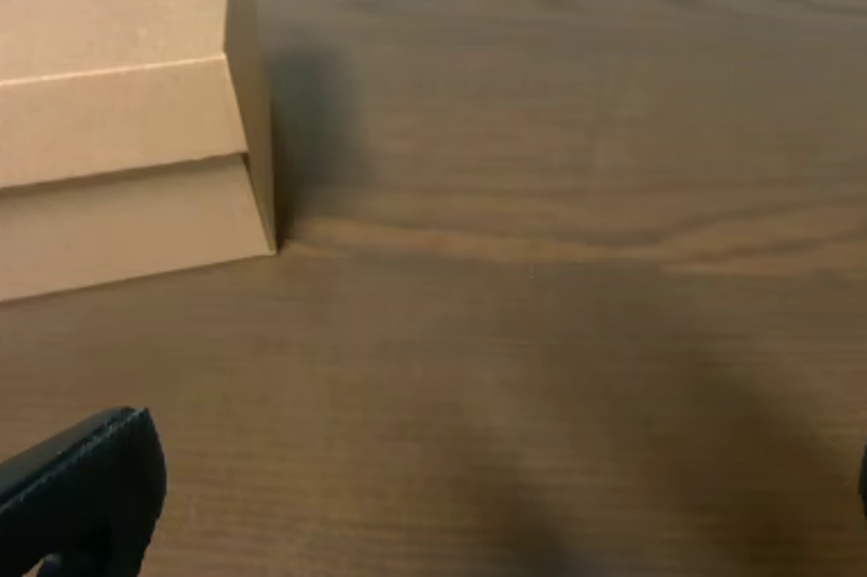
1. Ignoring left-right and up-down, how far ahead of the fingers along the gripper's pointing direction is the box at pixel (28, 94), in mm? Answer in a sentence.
The gripper's remaining advance to be level with the box at pixel (28, 94) is 171 mm.
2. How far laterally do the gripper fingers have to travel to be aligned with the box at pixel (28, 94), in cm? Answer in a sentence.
The lateral move that lines the hand up with the box at pixel (28, 94) is 16.6 cm left.
